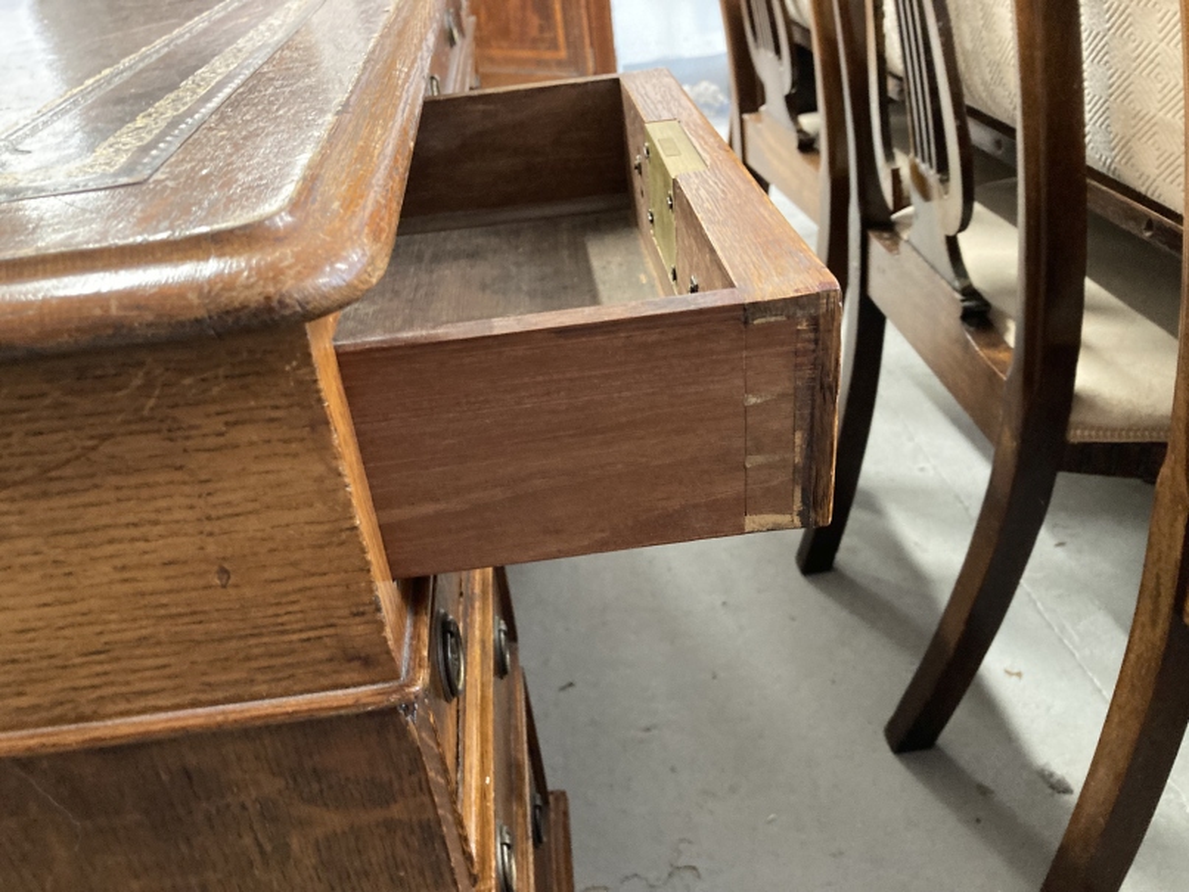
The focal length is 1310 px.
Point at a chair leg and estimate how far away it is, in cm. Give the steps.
Position in the image: (978, 593)
Edge pixels: (910, 749), (1040, 448)
Apparent size = sqrt((1040 - 910)**2 + (749 - 448)**2) = 328 px
True size ~ 32.0 cm
Distance from the camera = focal length * true size / apparent size = 1310 * 32.0 / 328 = 127.8 cm
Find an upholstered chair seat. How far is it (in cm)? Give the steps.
Position in the image: (1107, 322)
Edge pixels: (983, 186), (1172, 410)
Apparent size = sqrt((1172 - 983)**2 + (410 - 186)**2) = 293 px
True size ~ 26.8 cm
Distance from the camera = focal length * true size / apparent size = 1310 * 26.8 / 293 = 119.8 cm
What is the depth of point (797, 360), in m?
0.732
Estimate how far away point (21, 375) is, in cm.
63.1
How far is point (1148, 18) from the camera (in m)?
0.970
